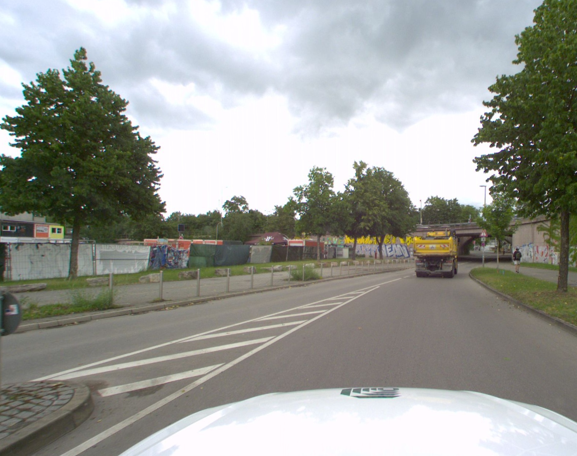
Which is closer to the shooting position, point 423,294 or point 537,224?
point 423,294

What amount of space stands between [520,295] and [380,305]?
182 inches

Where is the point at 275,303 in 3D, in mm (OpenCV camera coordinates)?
(-319, 2332, 11372)

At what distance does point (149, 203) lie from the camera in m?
18.8

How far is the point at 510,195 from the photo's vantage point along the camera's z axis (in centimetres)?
1002

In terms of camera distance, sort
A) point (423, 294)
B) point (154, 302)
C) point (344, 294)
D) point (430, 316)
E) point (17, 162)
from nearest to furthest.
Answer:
point (430, 316) → point (154, 302) → point (423, 294) → point (344, 294) → point (17, 162)

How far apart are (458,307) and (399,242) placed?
5514 centimetres

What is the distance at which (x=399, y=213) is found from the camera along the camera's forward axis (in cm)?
5014

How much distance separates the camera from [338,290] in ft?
48.6

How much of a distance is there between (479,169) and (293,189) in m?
27.2

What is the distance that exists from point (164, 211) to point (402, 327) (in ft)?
55.1

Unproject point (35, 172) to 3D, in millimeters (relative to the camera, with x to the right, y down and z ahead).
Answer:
(-10161, -2187, 17775)

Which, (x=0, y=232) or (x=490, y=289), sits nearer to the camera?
(x=490, y=289)

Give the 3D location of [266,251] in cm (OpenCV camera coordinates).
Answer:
(-176, 242, 3701)

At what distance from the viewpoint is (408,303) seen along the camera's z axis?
10.6m

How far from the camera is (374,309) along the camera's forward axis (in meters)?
9.63

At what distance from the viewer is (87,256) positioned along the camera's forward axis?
2251 cm

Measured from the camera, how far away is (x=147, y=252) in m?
25.5

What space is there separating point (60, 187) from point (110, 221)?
277cm

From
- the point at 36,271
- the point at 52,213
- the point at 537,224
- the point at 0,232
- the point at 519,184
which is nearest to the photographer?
the point at 519,184

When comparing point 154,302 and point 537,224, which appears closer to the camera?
point 154,302

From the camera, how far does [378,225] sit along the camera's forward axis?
40823mm

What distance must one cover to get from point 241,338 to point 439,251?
17.7 meters
